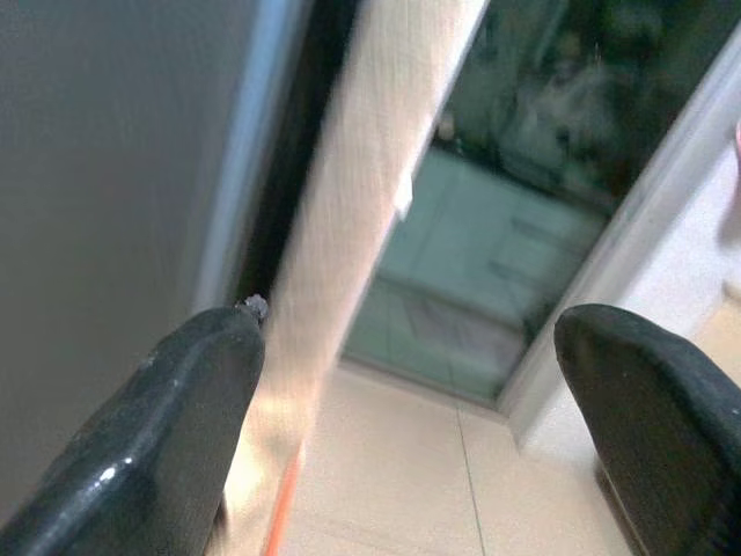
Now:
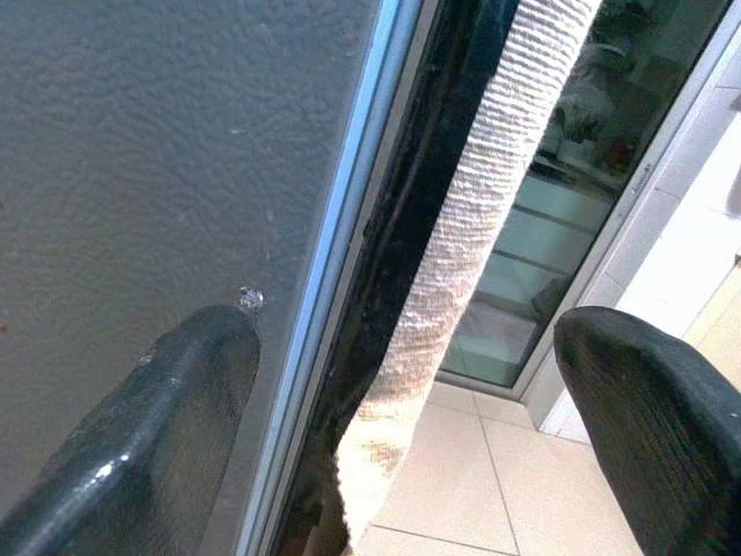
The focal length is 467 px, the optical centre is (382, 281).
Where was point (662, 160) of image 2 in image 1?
[656, 188]
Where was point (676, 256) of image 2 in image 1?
[665, 282]
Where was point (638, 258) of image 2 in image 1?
[627, 282]
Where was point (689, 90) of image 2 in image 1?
[686, 120]
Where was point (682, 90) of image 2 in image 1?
[679, 119]
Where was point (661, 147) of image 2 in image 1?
[656, 173]
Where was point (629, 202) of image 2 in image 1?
[621, 225]
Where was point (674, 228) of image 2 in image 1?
[664, 254]
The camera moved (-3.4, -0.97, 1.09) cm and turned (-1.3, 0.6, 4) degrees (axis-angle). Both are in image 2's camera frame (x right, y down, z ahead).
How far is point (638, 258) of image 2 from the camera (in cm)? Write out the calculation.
Match in image 1: (627, 282)
Lens distortion: small
Without the rotation = (627, 282) rotated by (1.3, -0.6, -4) degrees = (620, 255)
Parallax in x = 620 - 638 = -18 px
Pixels from centre = 620 - 382 = 238 px
Depth = (focal length × move right - pixels from centre × move ahead) / parallax = (467 × (-3.4) - 238 × 1.09) / (-18) = (-1587.8 - 259.42) / (-18) = -1847.22 / (-18) = 102.6 cm
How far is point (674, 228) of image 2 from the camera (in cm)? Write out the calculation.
Match in image 1: (664, 254)
Lens distortion: small
Without the rotation = (664, 254) rotated by (1.3, -0.6, -4) degrees = (655, 224)
Parallax in x = 655 - 674 = -19 px
Pixels from centre = 655 - 382 = 273 px
Depth = (focal length × move right - pixels from centre × move ahead) / parallax = (467 × (-3.4) - 273 × 1.09) / (-19) = (-1587.8 - 297.57) / (-19) = -1885.37 / (-19) = 99.2 cm
